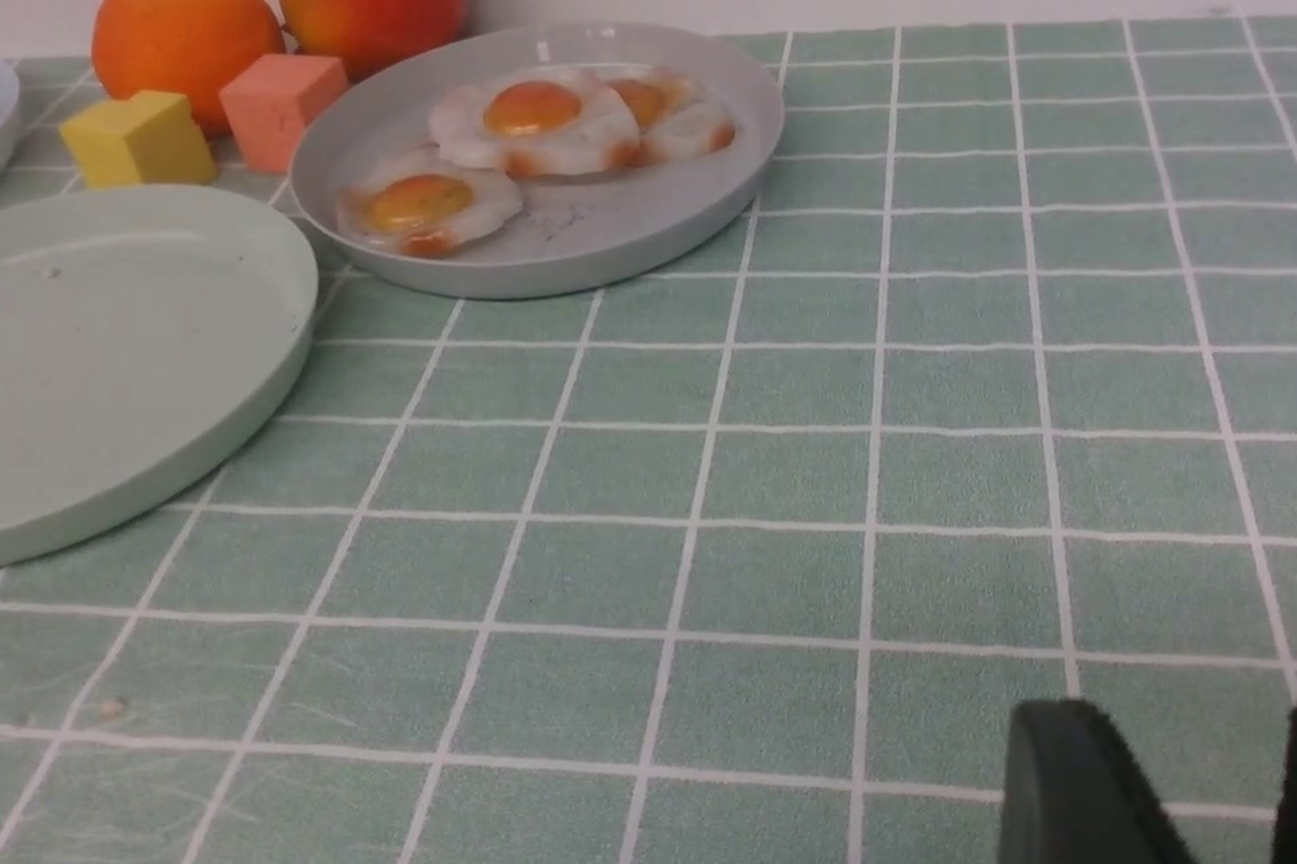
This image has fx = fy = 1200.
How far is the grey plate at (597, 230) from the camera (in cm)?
44.7
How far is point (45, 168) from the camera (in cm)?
52.1
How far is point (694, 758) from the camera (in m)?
0.274
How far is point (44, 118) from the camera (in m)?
0.555
